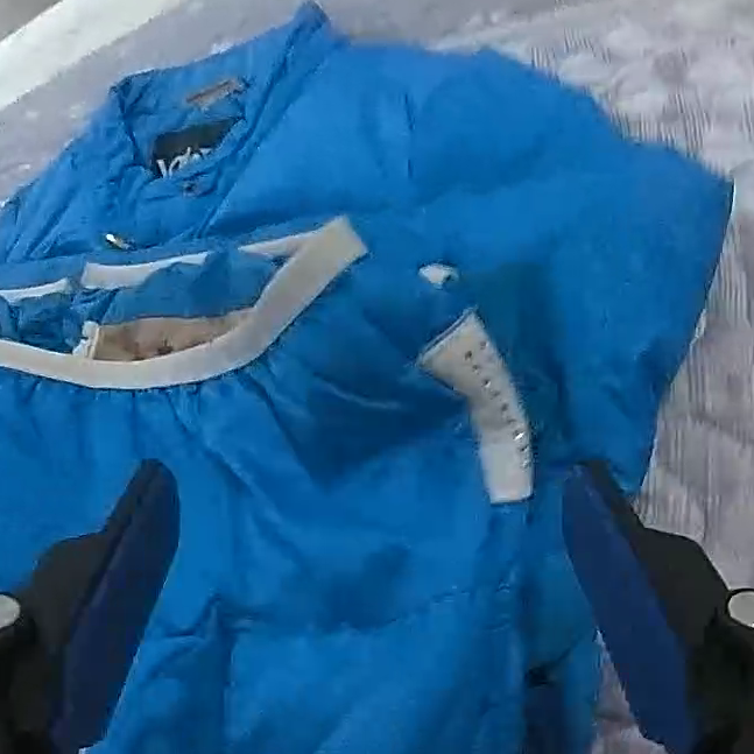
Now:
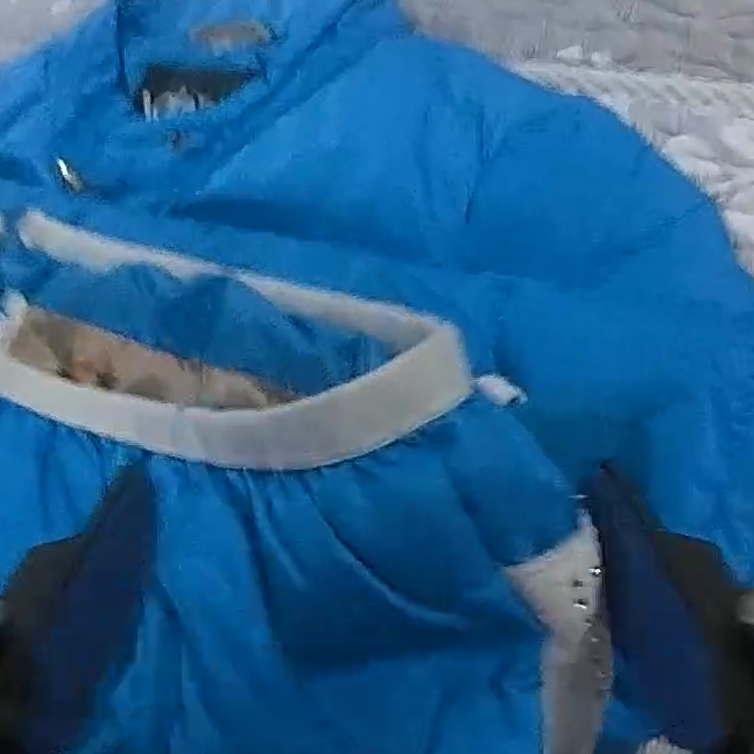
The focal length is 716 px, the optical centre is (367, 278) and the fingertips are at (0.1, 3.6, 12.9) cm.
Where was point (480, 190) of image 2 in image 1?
[415, 148]
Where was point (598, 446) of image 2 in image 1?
[510, 291]
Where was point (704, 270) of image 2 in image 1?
[594, 152]
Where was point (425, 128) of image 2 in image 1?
[367, 115]
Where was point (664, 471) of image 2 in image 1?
[568, 301]
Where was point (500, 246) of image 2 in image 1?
[437, 184]
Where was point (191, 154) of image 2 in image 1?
[203, 193]
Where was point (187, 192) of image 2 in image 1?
[206, 221]
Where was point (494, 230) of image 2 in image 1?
[431, 174]
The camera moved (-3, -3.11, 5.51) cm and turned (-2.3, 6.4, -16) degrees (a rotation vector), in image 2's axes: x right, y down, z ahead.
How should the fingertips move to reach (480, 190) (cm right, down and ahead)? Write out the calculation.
Same point in image 1: (415, 148)
Lens distortion: small
Corrected for the turn = (415, 148) rotated by (2.3, -6.4, 16) degrees = (374, 126)
Disparity in x = 374 - 480 = -106 px
Pixels from centre = 374 - 367 = 7 px
Depth = (focal length * move right - pixels from centre * move ahead) / disparity = (716 * (-3) - 7 * 5.51) / (-106) = (-2148 - 38.57) / (-106) = -2186.57 / (-106) = 20.6 cm
Right of the camera = (x - centre x) * depth / focal length = (480 - 367) * 20.6 / 716 = 3.3 cm
Down from the camera = (y - centre y) * depth / focal length = (190 - 278) * 20.6 / 716 = -2.5 cm
From the fingertips = (right, down, depth) - fingertips = (3.3, -2.5, 20.6) - (0.1, 3.6, 12.9) = (3.2, -6.1, 7.7) cm
Would closing now pinch that exact spot? no
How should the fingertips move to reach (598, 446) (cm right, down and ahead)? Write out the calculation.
Same point in image 1: (510, 291)
Lens distortion: significant, but it mostly cancels in the depth
Corrected for the turn = (510, 291) rotated by (2.3, -6.4, 16) degrees = (424, 290)
Disparity in x = 424 - 598 = -174 px
Pixels from centre = 424 - 367 = 57 px
Depth = (focal length * move right - pixels from centre * move ahead) / disparity = (716 * (-3) - 57 * 5.51) / (-174) = (-2148 - 314.07) / (-174) = -2462.07 / (-174) = 14.1 cm
Right of the camera: about 4.8 cm
Down from the camera: about 3.5 cm
From the fingertips = (right, down, depth) - fingertips = (4.8, 3.5, 14.1) - (0.1, 3.6, 12.9) = (4.7, -0.1, 1.2) cm
Would closing now pinch that exact spot? maybe
